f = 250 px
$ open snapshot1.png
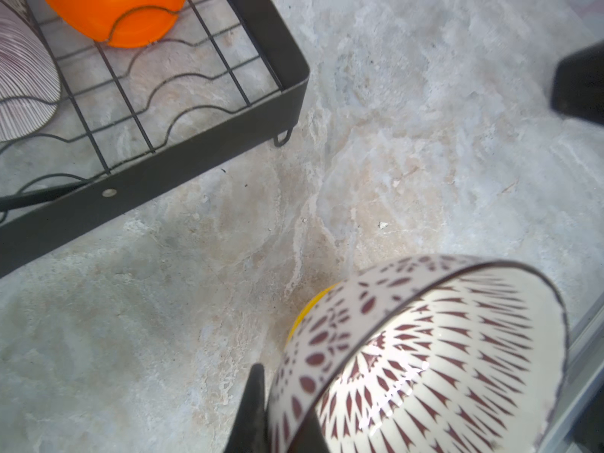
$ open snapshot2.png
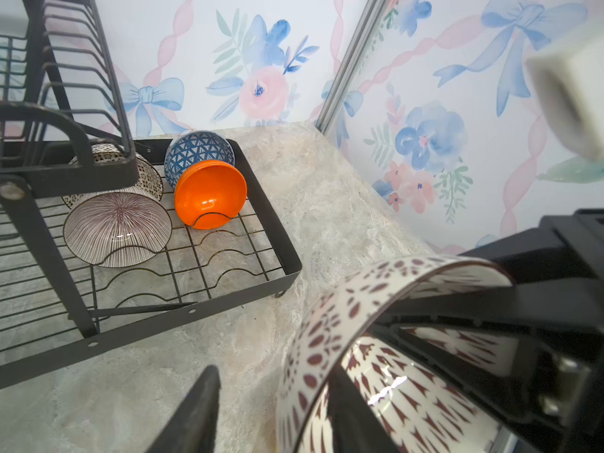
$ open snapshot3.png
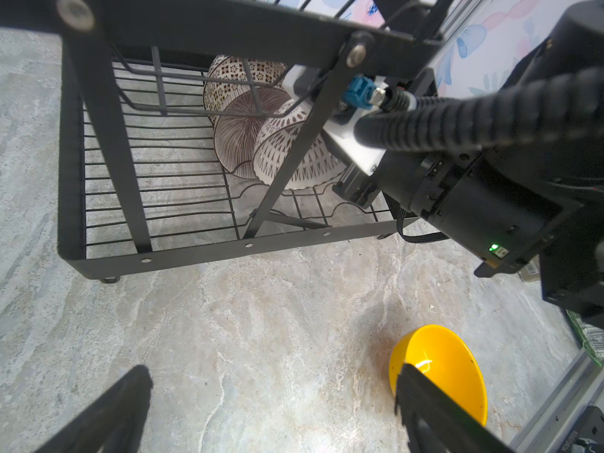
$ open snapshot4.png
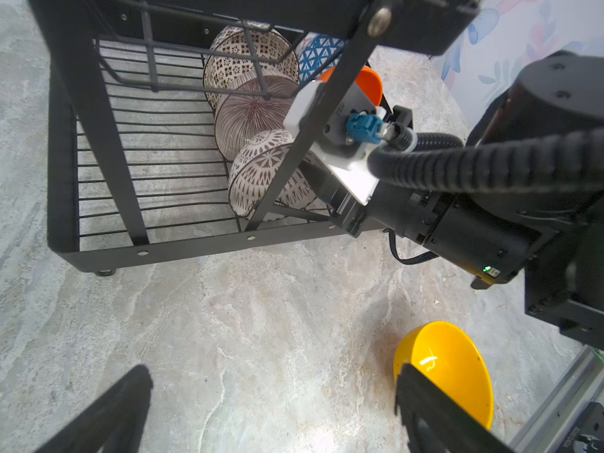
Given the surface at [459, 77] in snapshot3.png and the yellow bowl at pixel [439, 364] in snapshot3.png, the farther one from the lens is the surface at [459, 77] in snapshot3.png.
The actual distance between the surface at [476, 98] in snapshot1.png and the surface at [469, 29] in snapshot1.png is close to 8.5 centimetres.
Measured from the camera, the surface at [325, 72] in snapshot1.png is 27.1 centimetres away.
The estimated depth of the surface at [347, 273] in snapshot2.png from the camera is 48.4 centimetres.
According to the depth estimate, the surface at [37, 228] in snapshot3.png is 22.7 centimetres from the camera.
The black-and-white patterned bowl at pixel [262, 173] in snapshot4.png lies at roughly 23.7 centimetres from the camera.
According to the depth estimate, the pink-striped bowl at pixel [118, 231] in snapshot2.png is 32.1 centimetres from the camera.
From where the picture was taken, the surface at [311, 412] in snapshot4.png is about 26.5 centimetres away.
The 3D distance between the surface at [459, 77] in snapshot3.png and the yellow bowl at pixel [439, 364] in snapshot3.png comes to 68.1 centimetres.
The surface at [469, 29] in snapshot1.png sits 32.1 centimetres from the camera.
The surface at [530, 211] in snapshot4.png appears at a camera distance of 14.8 centimetres.
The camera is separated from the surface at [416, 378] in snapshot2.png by 15.4 centimetres.
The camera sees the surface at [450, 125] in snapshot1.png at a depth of 28.9 centimetres.
